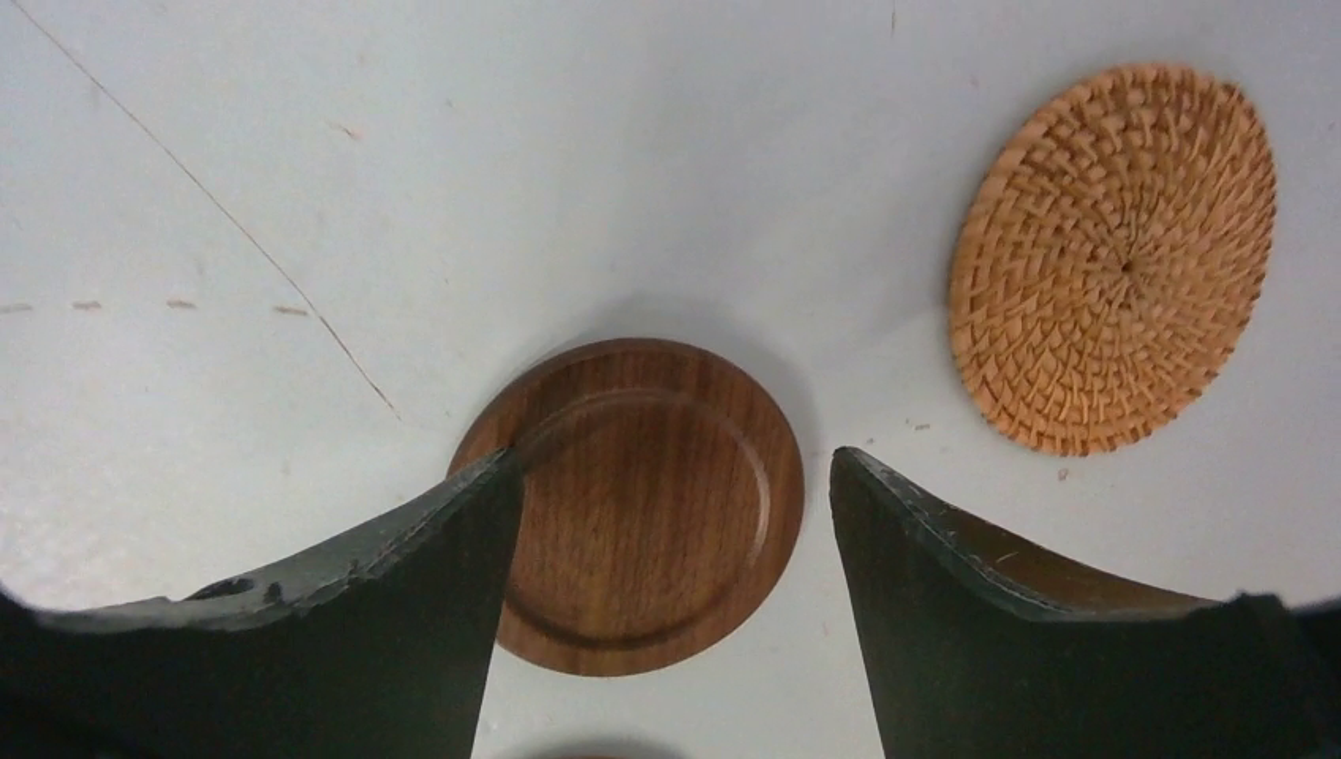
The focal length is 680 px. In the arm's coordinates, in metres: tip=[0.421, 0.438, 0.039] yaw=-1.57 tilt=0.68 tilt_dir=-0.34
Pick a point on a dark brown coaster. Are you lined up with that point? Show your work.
Dark brown coaster: at (649, 506)
Spot straight below the gripper: (662, 444)
Error right in the picture ≈ -0.003 m
Error up in the picture ≈ -0.016 m
Picture right, in the arm's axes = (cos(yaw), sin(yaw)) = (cos(-1.57), sin(-1.57)) = (0.001, -1.000)
Picture up, in the arm's axes = (-sin(yaw), cos(yaw)) = (1.000, 0.001)
Move = error right × picture right + error up × picture up = -0.003 × (0.001, -1.000) + (-0.016) × (1.000, 0.001) = (-0.016, 0.003) m
Target = tip + move = (0.421, 0.438) + (-0.016, 0.003) = (0.405, 0.441) m
Distance to move = √((-0.016)² + 0.003²) = 0.016 m
Lined up (within 0.02 m)? 0.016 < 0.02, so yes
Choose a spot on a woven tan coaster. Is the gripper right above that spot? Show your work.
Woven tan coaster: at (1117, 253)
Spot straight below the gripper: (662, 444)
Error right in the picture ≈ 0.130 m
Error up in the picture ≈ 0.042 m
Picture right, in the arm's axes = (cos(yaw), sin(yaw)) = (cos(-1.57), sin(-1.57)) = (0.001, -1.000)
Picture up, in the arm's axes = (-sin(yaw), cos(yaw)) = (1.000, 0.001)
Move = error right × picture right + error up × picture up = 0.130 × (0.001, -1.000) + 0.042 × (1.000, 0.001) = (0.042, -0.130) m
Target = tip + move = (0.421, 0.438) + (0.042, -0.130) = (0.463, 0.308) m
Distance to move = √(0.042² + (-0.130)²) = 0.137 m
Lined up (within 0.02 m)? 0.137 ≥ 0.02, so no
